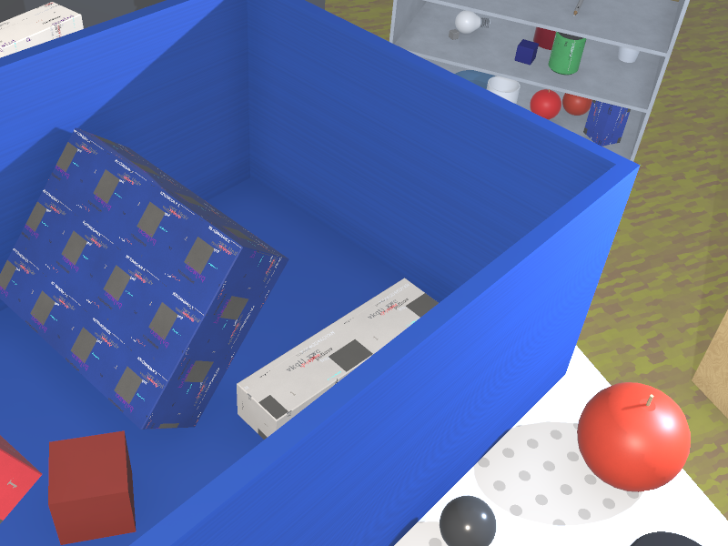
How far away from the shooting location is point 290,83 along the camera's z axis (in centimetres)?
78.8

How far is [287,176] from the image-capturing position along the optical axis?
2.828 feet

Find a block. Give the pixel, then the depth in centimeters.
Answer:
[91,488], 56.3 centimeters

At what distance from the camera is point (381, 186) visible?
76.9cm

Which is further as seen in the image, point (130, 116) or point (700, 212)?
point (700, 212)

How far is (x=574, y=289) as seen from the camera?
626mm

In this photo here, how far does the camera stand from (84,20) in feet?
3.24

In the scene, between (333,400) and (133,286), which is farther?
(133,286)

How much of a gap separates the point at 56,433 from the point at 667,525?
18.26 inches

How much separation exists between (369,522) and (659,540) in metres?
0.17

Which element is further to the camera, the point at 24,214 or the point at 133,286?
the point at 24,214

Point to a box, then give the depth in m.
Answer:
(327,358), 0.678 m

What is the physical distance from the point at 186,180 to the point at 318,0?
0.39m

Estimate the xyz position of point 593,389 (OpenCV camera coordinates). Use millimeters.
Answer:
(196, 99, 730)

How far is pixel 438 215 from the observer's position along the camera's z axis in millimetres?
737

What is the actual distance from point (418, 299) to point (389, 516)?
0.726ft

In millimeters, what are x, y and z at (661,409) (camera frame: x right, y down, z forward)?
(215, 99, 621)

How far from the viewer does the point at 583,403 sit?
71.7cm

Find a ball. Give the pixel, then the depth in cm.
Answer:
[468, 522], 58.3 cm

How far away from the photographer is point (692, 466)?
1.65 metres
